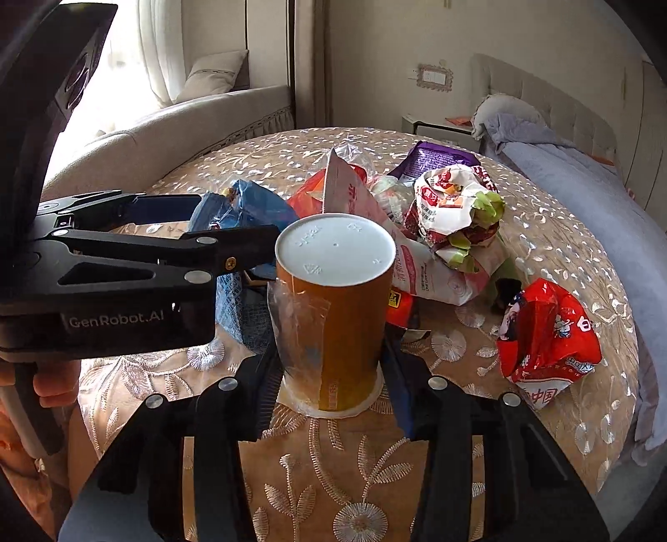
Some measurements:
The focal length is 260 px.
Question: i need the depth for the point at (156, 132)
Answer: Depth: 13.5 in.

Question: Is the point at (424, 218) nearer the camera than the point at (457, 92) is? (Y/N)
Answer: Y

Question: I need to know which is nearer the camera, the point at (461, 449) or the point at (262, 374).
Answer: The point at (461, 449), by the look of it.

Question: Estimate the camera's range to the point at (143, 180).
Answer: Approximately 13.2 in.

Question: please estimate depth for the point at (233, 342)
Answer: 5.8 in or so.

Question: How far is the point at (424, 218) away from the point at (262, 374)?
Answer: 4.7 in or so.

